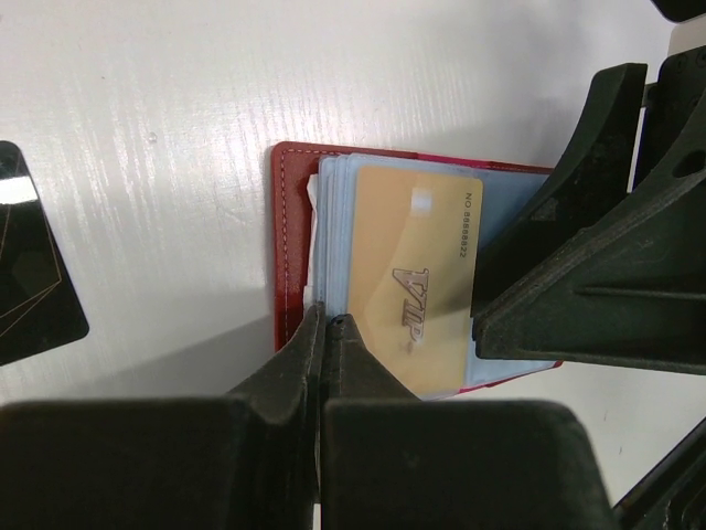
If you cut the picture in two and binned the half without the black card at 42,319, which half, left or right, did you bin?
right
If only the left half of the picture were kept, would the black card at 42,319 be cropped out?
no
